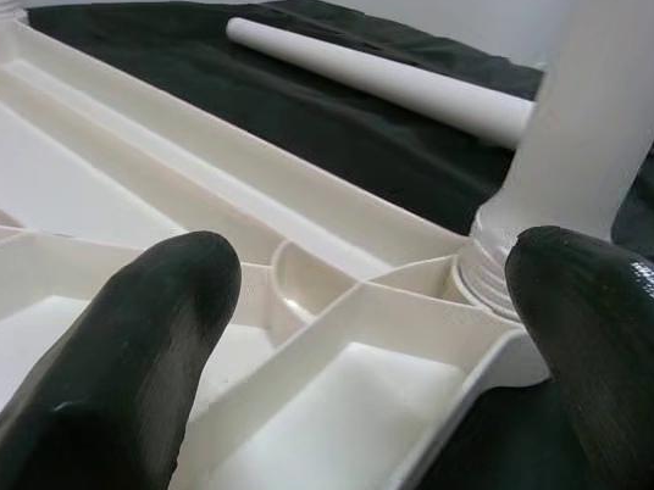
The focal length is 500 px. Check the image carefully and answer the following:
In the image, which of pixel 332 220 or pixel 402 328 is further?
pixel 332 220

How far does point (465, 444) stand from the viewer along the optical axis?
0.577 ft

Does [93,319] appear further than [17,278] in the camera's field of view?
No

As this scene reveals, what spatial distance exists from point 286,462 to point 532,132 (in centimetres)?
13.0

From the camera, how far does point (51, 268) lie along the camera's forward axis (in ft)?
0.633

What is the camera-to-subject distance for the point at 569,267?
7.9 centimetres

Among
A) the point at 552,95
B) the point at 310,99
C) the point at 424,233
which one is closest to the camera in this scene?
the point at 552,95

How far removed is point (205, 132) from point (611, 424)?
25.7 centimetres

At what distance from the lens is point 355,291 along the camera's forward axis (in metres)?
0.174

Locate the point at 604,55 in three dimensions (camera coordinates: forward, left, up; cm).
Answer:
(13.7, -7.9, 5.4)

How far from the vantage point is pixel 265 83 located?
0.420m

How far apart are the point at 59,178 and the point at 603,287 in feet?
0.913

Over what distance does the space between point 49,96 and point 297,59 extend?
8.44 inches

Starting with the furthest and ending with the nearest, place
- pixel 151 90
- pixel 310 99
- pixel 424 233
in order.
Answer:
pixel 310 99 → pixel 151 90 → pixel 424 233

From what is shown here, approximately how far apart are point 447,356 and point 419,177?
0.166m

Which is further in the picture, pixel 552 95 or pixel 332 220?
pixel 332 220

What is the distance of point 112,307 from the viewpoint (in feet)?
0.217

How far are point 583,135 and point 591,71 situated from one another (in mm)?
19

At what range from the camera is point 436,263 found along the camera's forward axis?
20.2 cm

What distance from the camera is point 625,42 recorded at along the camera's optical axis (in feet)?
0.435

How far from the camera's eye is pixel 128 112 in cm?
31.7

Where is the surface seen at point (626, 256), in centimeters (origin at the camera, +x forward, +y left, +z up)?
(7.3, -4.5, -0.2)

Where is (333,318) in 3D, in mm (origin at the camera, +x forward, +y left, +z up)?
(171, -3, -25)
